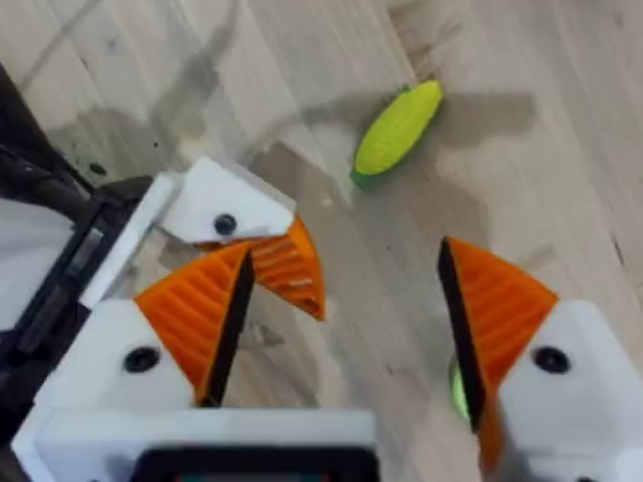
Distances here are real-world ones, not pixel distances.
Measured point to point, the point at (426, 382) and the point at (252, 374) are 15.6 cm apart.
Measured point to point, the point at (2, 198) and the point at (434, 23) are 30.2 cm apart.
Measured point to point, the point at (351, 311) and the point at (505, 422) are 31.6 cm apart.
